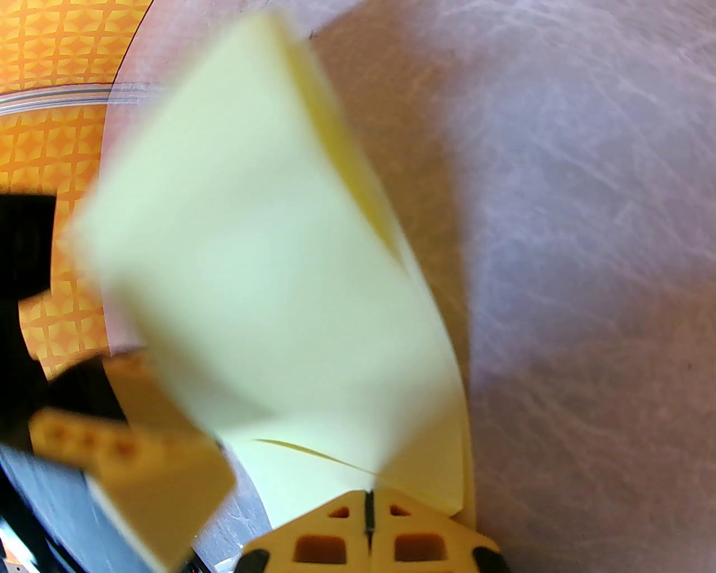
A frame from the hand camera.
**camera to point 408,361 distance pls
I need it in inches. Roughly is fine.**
3 in

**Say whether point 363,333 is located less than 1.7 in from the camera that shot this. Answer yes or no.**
no

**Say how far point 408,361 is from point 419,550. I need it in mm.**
45 mm

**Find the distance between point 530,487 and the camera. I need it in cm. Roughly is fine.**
6 cm

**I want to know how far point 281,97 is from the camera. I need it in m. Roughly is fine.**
0.09 m

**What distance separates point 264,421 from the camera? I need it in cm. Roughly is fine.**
12 cm

